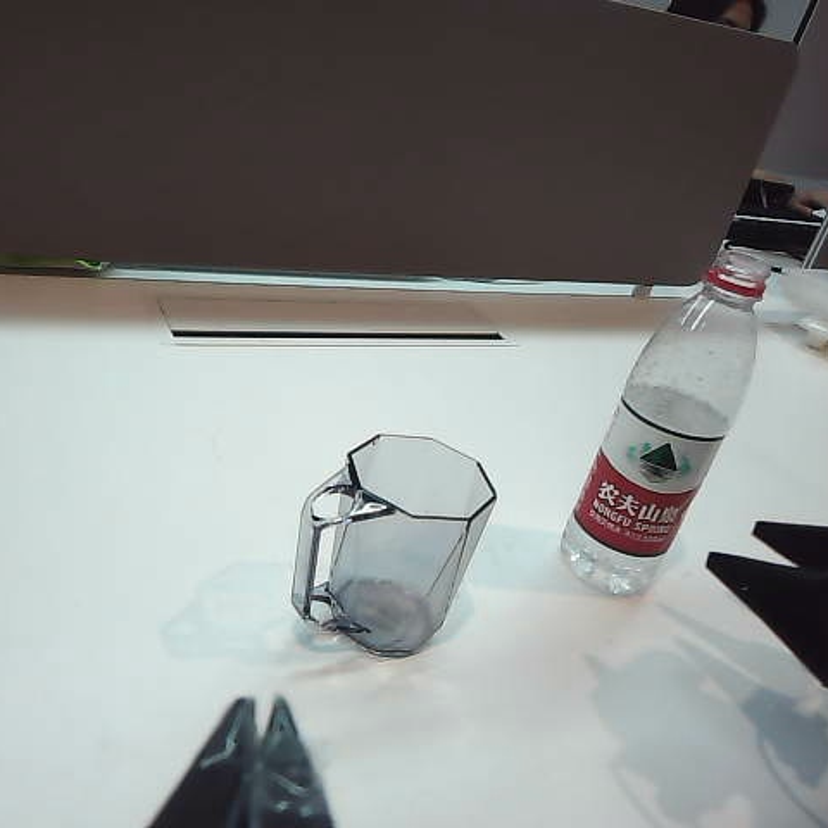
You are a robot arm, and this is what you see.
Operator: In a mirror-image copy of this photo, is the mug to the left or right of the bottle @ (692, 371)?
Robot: right
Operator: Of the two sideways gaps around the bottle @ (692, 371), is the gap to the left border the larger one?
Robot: yes
